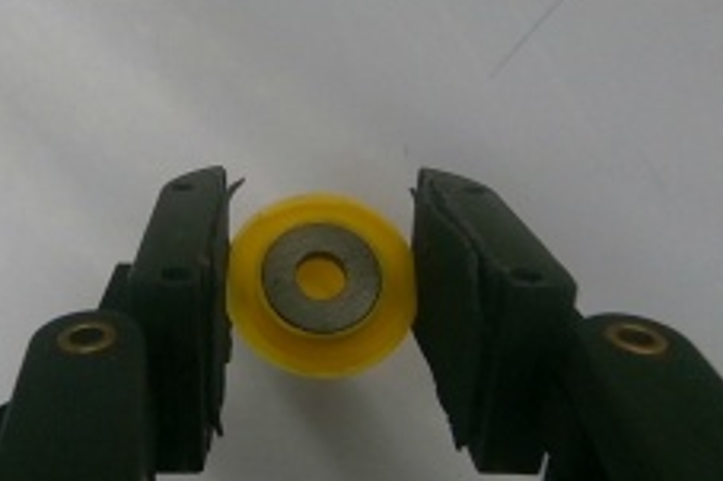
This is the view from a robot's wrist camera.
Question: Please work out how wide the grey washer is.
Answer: Looks like 1.5 cm.

